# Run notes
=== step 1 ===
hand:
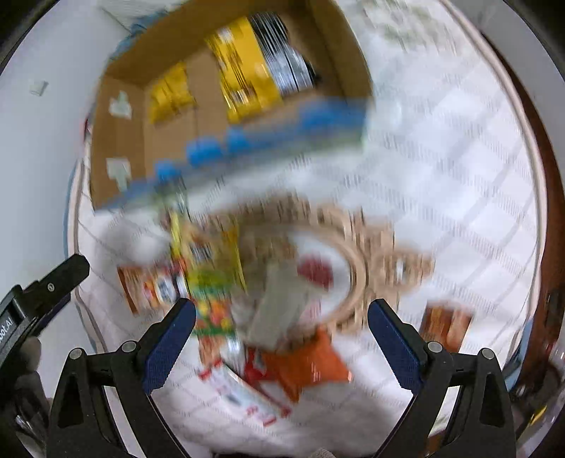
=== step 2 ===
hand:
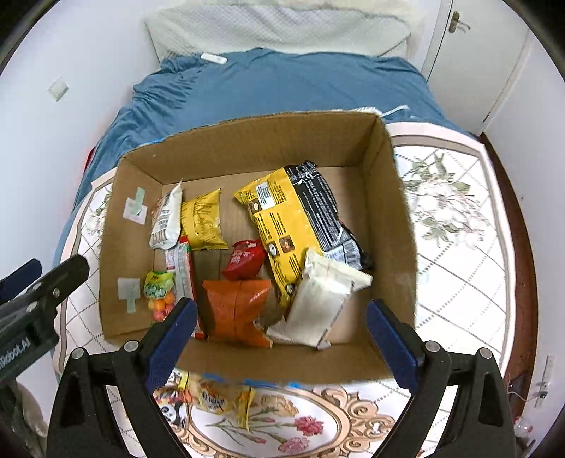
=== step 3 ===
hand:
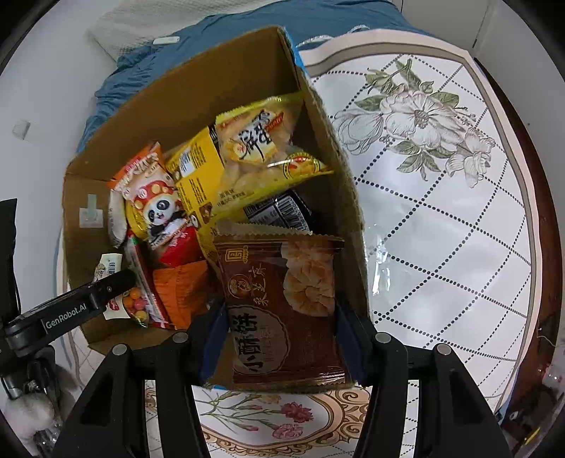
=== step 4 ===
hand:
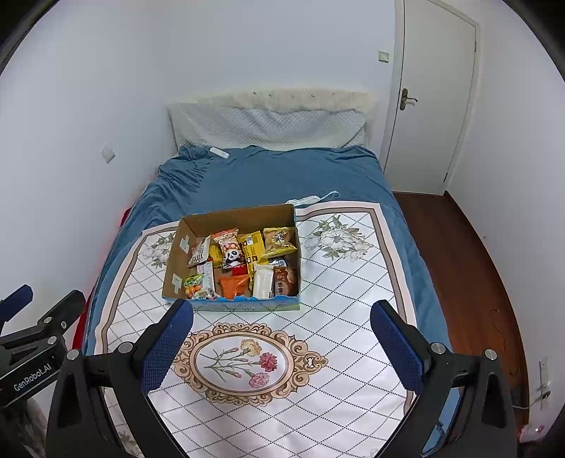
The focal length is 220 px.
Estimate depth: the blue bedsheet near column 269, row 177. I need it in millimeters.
Approximately 1211 millimetres
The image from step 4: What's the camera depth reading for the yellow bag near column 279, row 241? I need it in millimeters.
Approximately 515 millimetres
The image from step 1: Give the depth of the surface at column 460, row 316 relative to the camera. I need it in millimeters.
Approximately 149 millimetres
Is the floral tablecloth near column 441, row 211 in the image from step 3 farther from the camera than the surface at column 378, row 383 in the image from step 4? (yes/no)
No
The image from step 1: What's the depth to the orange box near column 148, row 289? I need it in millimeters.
Approximately 258 millimetres
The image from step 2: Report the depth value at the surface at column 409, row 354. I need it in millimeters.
Approximately 60 millimetres
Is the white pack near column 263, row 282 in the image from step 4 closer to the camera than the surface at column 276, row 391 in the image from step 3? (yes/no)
No
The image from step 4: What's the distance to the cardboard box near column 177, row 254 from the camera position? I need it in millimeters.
Approximately 535 millimetres
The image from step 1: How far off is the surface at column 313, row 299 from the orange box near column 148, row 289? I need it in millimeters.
Approximately 222 millimetres
